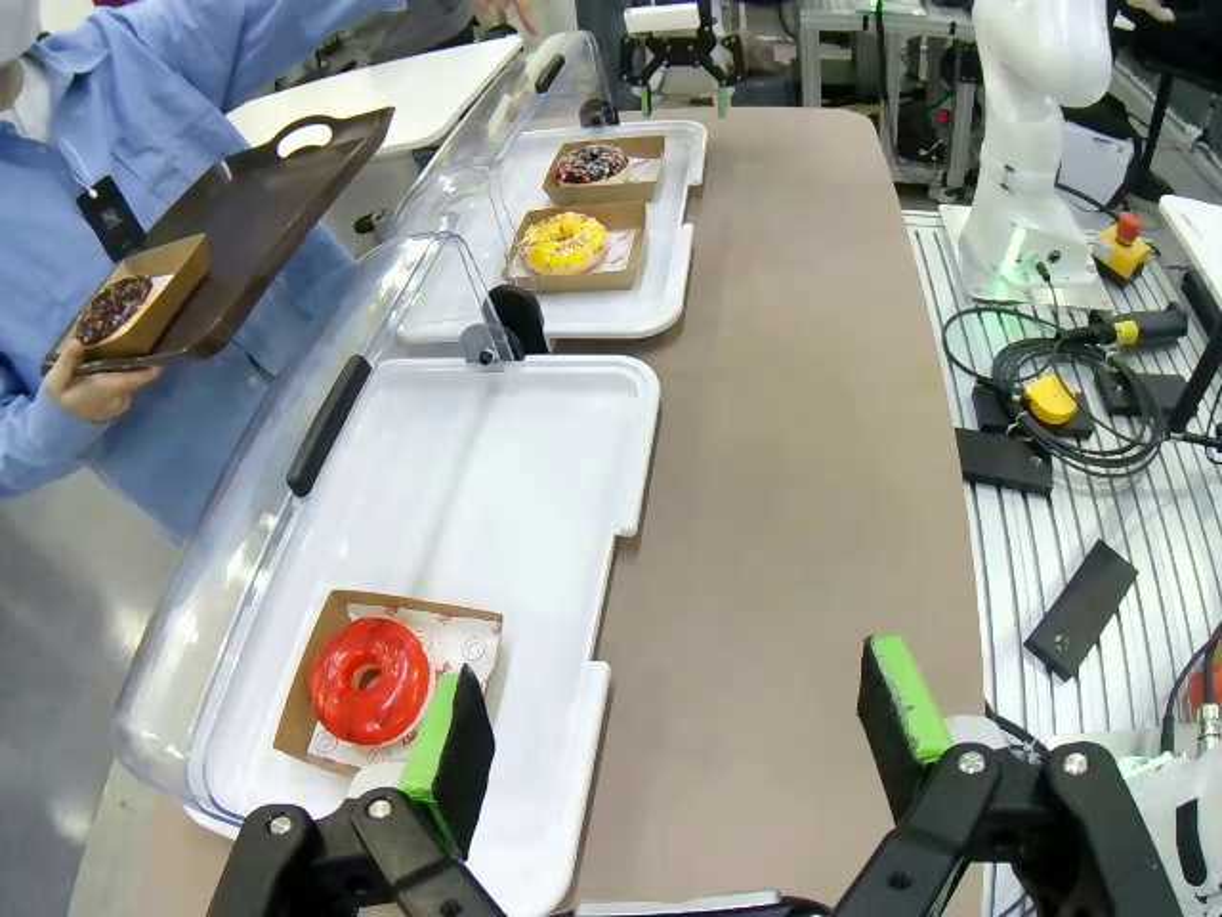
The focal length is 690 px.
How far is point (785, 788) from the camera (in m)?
0.397
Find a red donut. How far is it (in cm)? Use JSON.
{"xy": [371, 677], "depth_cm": 42.8}
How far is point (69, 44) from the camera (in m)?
0.424
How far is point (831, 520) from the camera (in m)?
0.521
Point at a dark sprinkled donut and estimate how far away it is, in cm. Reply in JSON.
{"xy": [600, 161], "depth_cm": 84.7}
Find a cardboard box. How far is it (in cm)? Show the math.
Pixel: (621, 218)
Edges: (511, 251), (645, 245)
Size in pixels = √((645 - 511)² + (251 - 245)²) = 134 px
Actual size ≈ 14.8 cm
Depth = focal length × actual size / size in pixels = 690 × 14.8 / 134 = 76.2 cm
